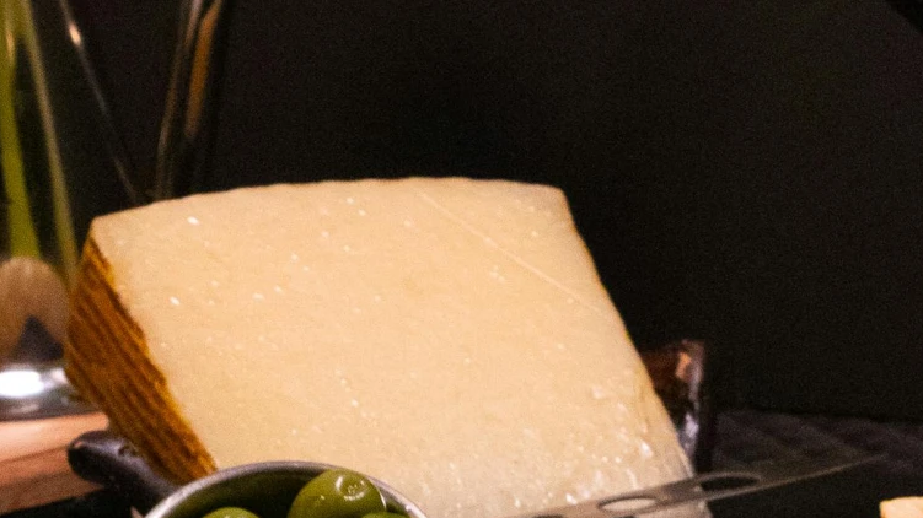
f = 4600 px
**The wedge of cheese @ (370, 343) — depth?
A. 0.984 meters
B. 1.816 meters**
A

